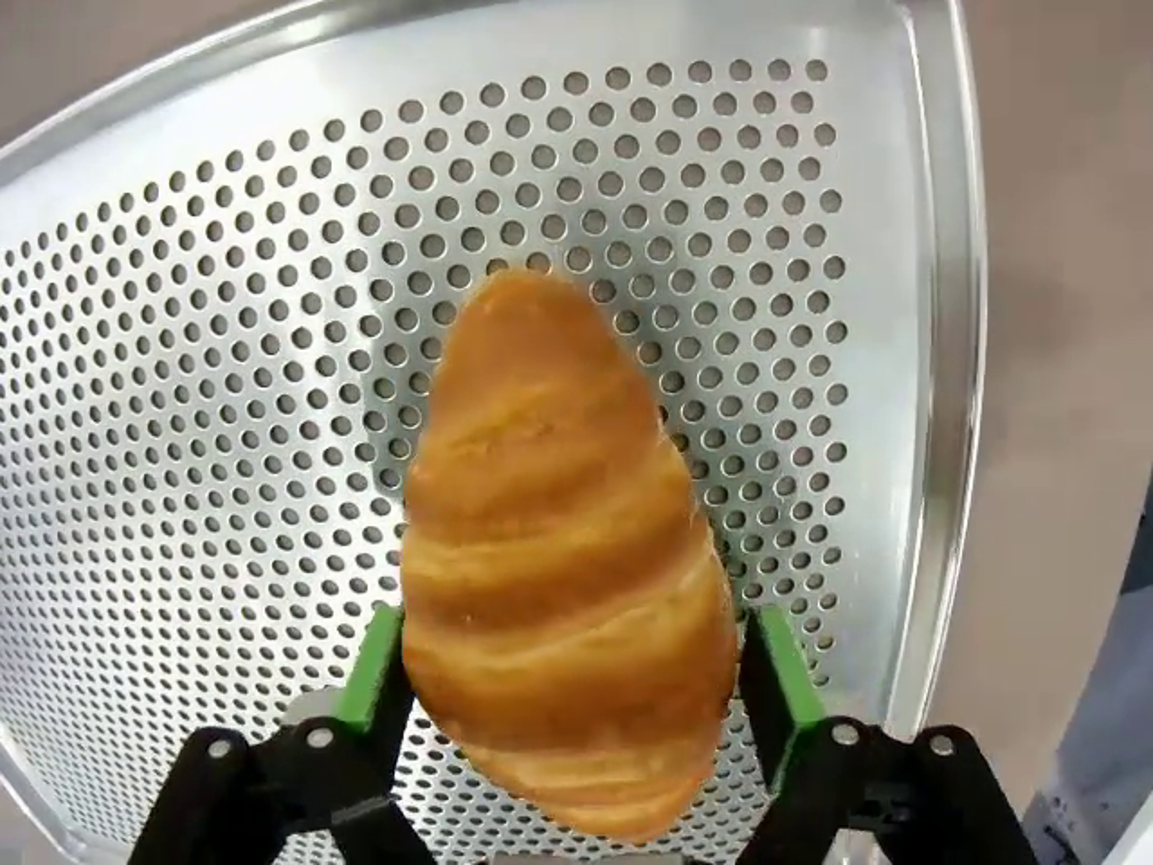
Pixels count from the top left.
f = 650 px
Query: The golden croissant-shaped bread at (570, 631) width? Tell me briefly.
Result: Somewhere near 56 millimeters.
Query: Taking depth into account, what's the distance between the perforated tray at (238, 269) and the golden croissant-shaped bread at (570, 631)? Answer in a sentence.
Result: That's roughly 104 millimeters.
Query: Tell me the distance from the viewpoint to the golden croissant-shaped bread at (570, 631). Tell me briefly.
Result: Depth: 101 millimeters.
